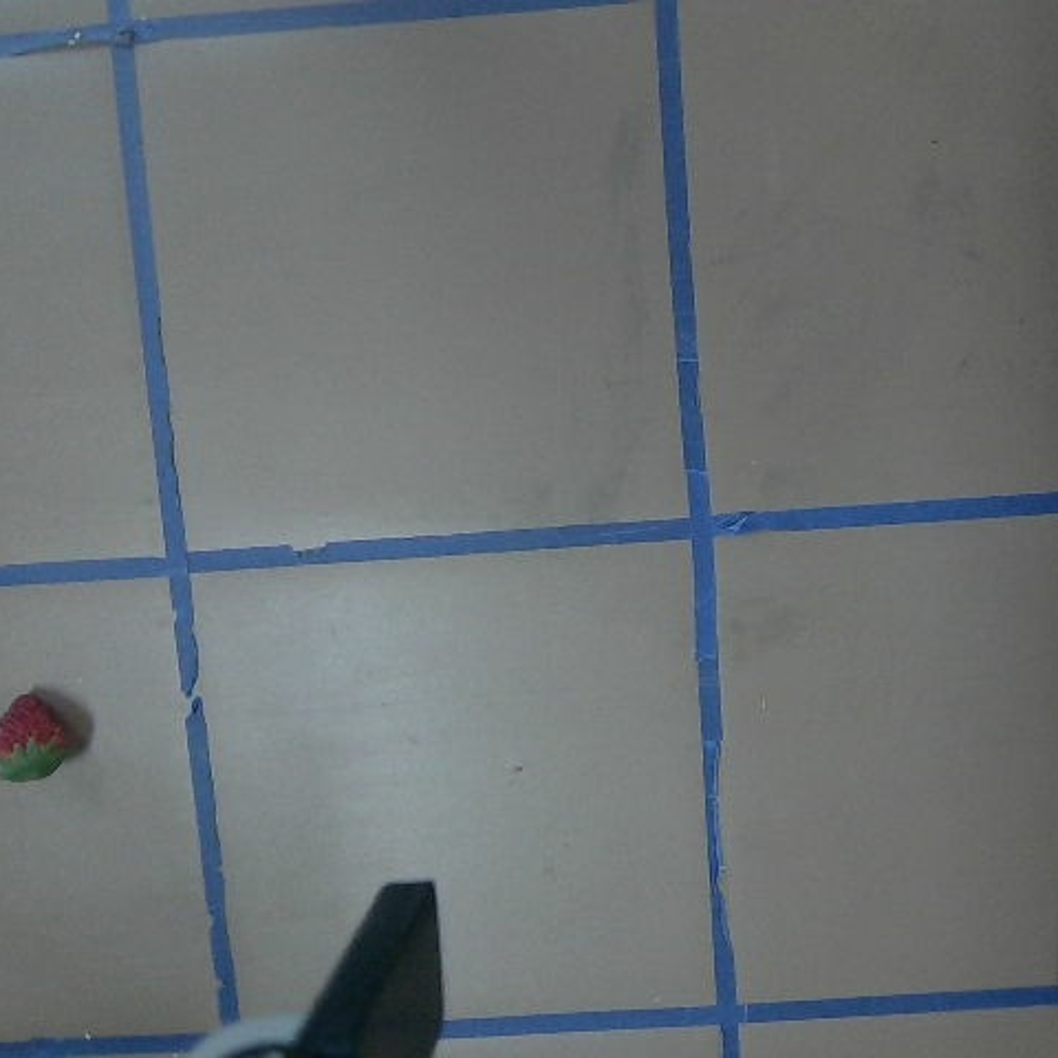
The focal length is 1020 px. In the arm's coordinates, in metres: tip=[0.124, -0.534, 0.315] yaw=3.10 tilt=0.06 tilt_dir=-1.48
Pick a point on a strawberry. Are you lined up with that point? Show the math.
Strawberry: at (29, 743)
Where the gripper would land: (706, 627)
Gap right in the picture ≈ -0.306 m
Gap up in the picture ≈ -0.043 m
Picture right, in the arm's axes = (cos(yaw), sin(yaw)) = (cos(3.10), sin(3.10)) = (-0.999, 0.042)
Picture up, in the arm's axes = (-sin(yaw), cos(yaw)) = (-0.042, -0.999)
Move = gap right × picture right + gap up × picture up = -0.306 × (-0.999, 0.042) + (-0.043) × (-0.042, -0.999) = (0.307, 0.030) m
Target = tip + move = (0.124, -0.534) + (0.307, 0.030) = (0.431, -0.504) m
Length of the move = √(0.307² + 0.030²) = 0.308 m
Lined up (within 0.02 m)? 0.308 ≥ 0.02, so no
